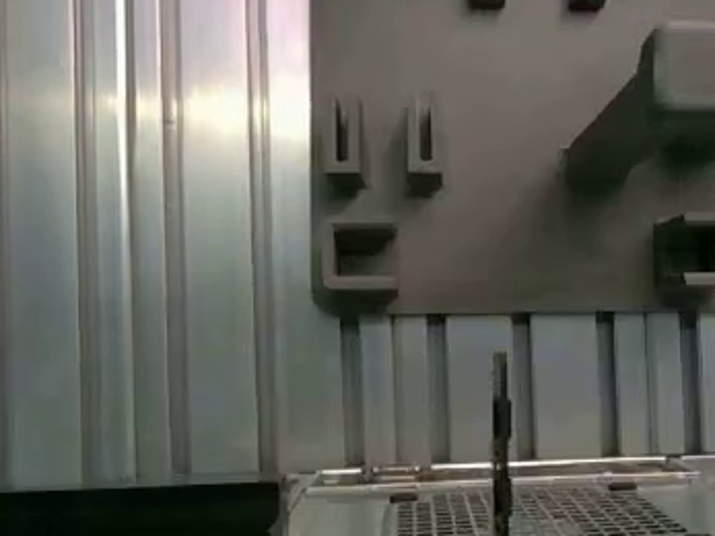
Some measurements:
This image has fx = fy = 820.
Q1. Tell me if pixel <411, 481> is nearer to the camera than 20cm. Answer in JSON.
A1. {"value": false}

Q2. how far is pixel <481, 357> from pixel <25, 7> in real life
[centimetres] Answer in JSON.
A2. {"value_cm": 26.3}

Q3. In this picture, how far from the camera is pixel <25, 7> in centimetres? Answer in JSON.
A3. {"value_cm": 39.7}

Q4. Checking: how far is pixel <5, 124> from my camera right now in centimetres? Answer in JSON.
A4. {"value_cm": 39.3}

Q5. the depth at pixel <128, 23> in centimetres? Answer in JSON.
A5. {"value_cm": 39.4}

